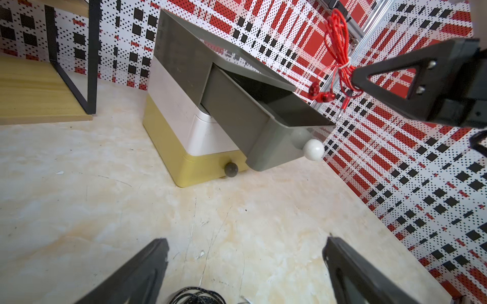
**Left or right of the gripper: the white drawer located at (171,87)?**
left

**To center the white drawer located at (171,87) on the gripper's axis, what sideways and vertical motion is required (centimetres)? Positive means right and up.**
[-12.3, 4.8]

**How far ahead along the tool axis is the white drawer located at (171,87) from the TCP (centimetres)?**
23.5

